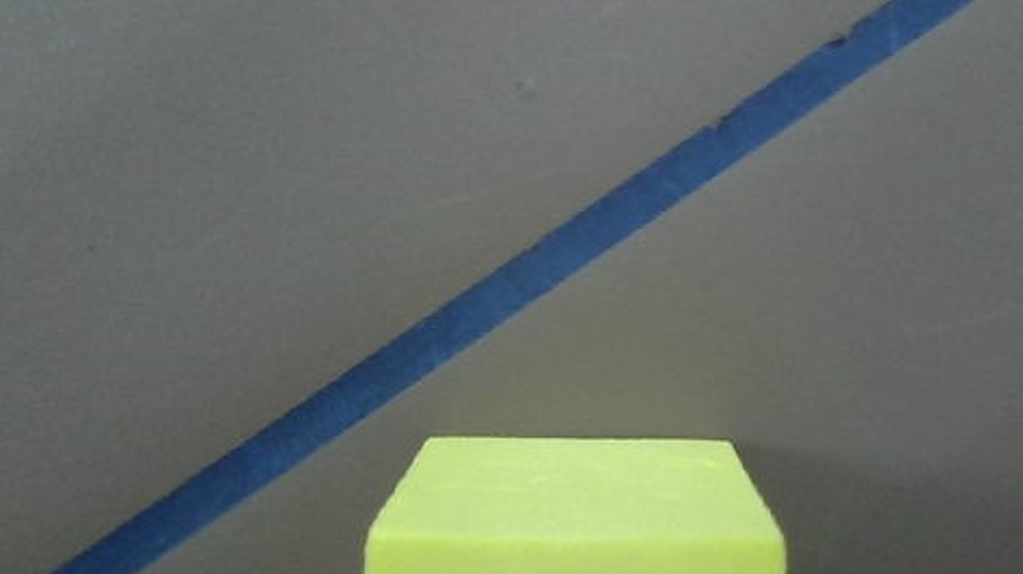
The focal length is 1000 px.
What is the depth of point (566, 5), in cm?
21.1
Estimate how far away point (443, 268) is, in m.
0.208
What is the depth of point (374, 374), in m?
0.206
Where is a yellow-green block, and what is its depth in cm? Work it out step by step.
Location: (512, 547)
Edge pixels: (367, 549), (782, 549)
Span in pixels = 782 - 367 = 415 px
True span: about 6.1 cm
Depth = focal length * true span / span in pixels = 1000 * 6.1 / 415 = 14.7 cm
